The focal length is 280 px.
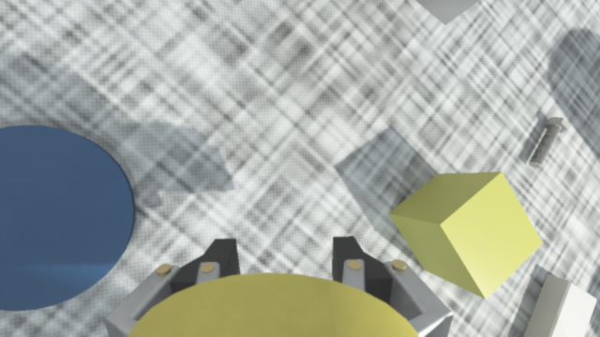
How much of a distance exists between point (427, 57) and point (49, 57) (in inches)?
9.14

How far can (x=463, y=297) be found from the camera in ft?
0.655

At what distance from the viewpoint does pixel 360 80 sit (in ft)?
0.615

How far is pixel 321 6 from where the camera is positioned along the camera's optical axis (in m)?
0.183

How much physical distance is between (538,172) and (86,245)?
1.021 feet

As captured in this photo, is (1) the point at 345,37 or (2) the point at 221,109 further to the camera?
(1) the point at 345,37

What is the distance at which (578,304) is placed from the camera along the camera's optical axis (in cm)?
20.2

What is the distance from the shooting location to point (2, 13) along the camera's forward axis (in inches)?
5.61

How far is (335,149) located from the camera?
0.595ft

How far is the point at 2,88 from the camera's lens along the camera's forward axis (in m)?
0.141

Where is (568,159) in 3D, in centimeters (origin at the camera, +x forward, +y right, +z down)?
(22.8, 22.1, -0.7)

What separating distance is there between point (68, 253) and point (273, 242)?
0.105 metres

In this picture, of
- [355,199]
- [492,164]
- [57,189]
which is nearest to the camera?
[57,189]

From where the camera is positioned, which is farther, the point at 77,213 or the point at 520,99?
the point at 520,99

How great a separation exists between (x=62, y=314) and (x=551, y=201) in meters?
0.337

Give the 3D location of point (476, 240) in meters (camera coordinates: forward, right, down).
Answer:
(0.146, 0.093, 0.038)

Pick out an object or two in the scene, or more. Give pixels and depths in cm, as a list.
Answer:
- block (468, 229): 14.5 cm
- bolt (547, 139): 21.3 cm
- coaster (58, 215): 14.1 cm

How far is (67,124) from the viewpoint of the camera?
0.482 ft
